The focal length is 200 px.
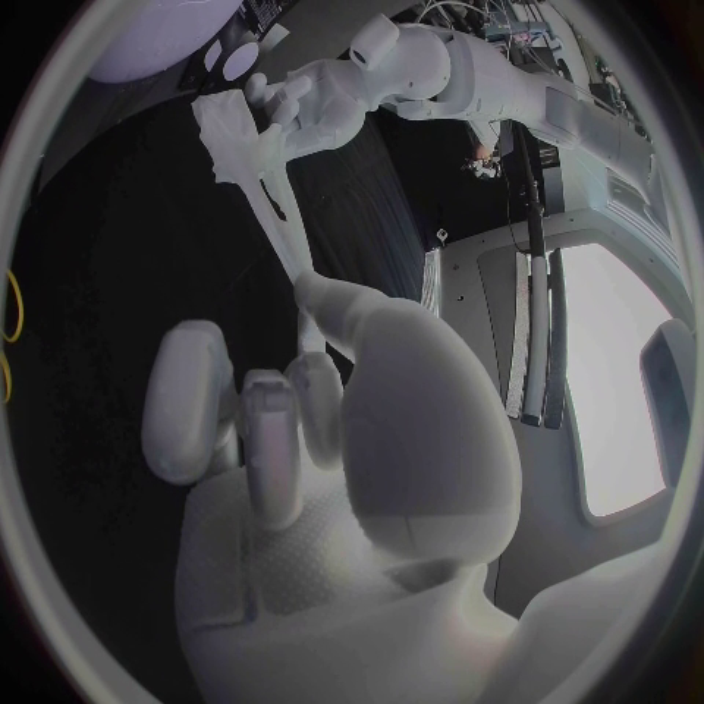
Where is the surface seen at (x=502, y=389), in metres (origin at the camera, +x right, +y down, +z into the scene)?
(1.164, 0.229, 1.195)

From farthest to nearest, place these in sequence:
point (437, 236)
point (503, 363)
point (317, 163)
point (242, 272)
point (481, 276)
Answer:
point (437, 236)
point (481, 276)
point (503, 363)
point (317, 163)
point (242, 272)

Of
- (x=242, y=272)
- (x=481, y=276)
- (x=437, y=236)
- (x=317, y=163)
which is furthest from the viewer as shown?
(x=437, y=236)

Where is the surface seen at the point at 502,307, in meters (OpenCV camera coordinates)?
(1.479, -0.333, 1.515)

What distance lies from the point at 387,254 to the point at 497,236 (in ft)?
5.820

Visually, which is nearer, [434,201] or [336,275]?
[336,275]

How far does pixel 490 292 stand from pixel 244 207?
2137 mm

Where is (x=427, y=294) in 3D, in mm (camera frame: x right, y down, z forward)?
(922, -518, 2097)

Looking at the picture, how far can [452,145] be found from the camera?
164.9 centimetres

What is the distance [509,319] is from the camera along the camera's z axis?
4.646ft

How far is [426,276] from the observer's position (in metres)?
2.292

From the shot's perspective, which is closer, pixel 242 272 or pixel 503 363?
pixel 242 272

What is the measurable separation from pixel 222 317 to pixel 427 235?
2.741 m

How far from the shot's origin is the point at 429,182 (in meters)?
2.019

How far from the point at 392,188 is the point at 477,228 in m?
1.341

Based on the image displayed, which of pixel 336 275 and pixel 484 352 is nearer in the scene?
pixel 336 275

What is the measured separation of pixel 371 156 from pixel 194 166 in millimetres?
1636

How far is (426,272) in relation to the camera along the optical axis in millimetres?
2350

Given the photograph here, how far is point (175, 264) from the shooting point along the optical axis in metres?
0.399

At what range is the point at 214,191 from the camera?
0.476m

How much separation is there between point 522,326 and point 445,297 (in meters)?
1.836

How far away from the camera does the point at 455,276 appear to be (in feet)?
6.808

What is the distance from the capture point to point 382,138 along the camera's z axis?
181.4cm
